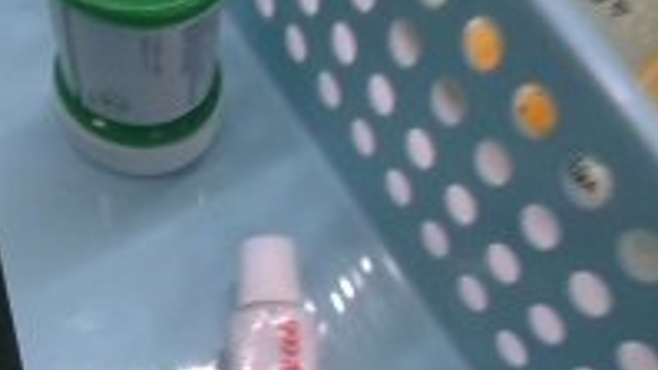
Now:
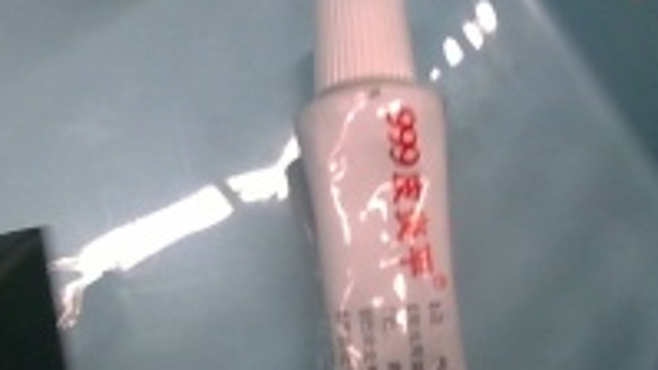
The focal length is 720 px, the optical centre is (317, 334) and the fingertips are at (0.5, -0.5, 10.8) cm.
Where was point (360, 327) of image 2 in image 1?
out of view
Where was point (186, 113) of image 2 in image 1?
[149, 319]
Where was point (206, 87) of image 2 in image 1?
[164, 302]
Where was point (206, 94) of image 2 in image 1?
[164, 306]
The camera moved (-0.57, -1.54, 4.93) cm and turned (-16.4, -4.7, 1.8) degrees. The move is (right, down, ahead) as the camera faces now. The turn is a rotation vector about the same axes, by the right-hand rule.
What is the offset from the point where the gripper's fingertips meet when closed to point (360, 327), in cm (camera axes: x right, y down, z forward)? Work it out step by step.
Same point in image 1: out of view, so can't triangulate
Estimated depth ~ 9.4 cm
Right of the camera = (x - centre x) * depth / focal length = (360 - 317) * 9.4 / 720 = 0.6 cm
Down from the camera = (y - centre y) * depth / focal length = (327 - 334) * 9.4 / 720 = -0.1 cm
From the fingertips = (right, down, depth) - fingertips = (0.6, -0.1, 9.4) - (0.5, -0.5, 10.8) = (0.1, 0.4, -1.4) cm
Between the fingers? yes
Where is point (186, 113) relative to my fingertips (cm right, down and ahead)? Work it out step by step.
Same point in image 1: (149, 319)
Lens distortion: small
Without the rotation = (149, 319) rotated by (16.4, 4.7, -1.8) degrees = (200, 112)
Disparity in x = 200 - 186 = 14 px
Pixels from centre = 200 - 317 = -117 px
Depth = (focal length * move right - pixels from centre * move ahead) / disparity = (720 * (-0.57) - (-117) * 4.93) / 14 = (-410.4 - (-576.81)) / 14 = 166.41 / 14 = 11.9 cm
Right of the camera = (x - centre x) * depth / focal length = (186 - 317) * 11.9 / 720 = -2.2 cm
Down from the camera = (y - centre y) * depth / focal length = (113 - 334) * 11.9 / 720 = -3.7 cm
From the fingertips = (right, down, depth) - fingertips = (-2.2, -3.7, 11.9) - (0.5, -0.5, 10.8) = (-2.7, -3.2, 1.1) cm
Between the fingers? no
